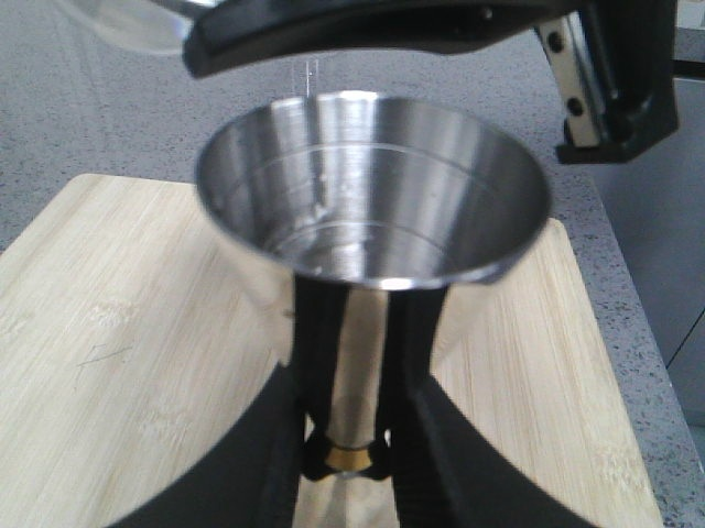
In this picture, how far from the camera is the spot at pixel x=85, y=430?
roughly 19.1 cm
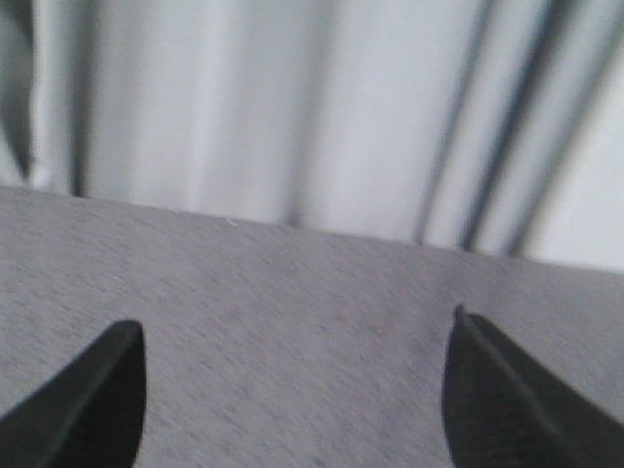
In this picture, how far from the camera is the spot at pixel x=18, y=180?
roughly 62.8 cm
